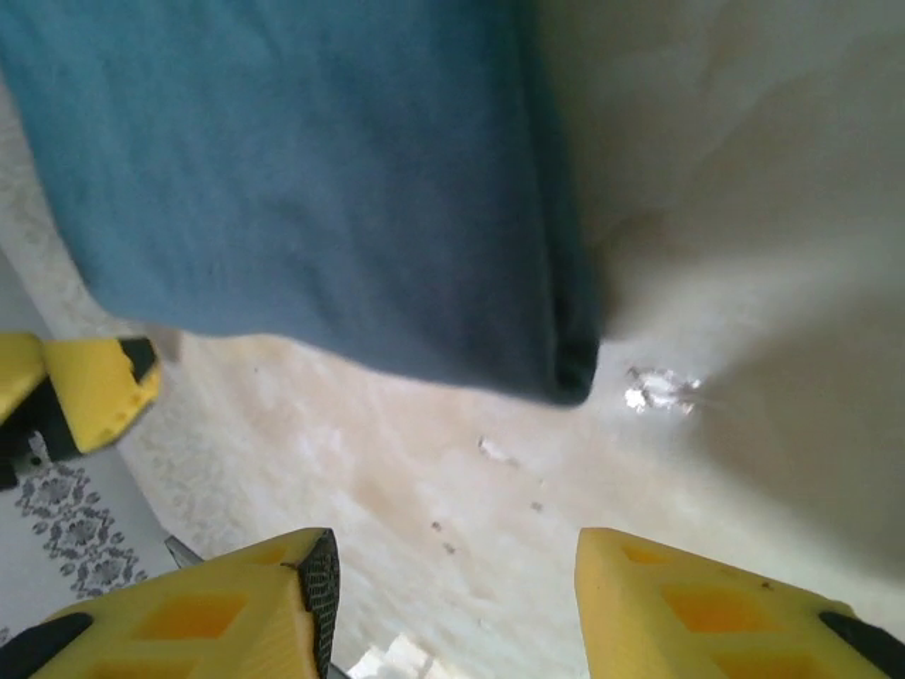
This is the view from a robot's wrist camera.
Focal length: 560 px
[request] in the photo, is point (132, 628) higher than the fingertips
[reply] No.
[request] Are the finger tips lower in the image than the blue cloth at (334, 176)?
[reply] Yes.
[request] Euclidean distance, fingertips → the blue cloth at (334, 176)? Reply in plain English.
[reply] That's about 7.2 centimetres.
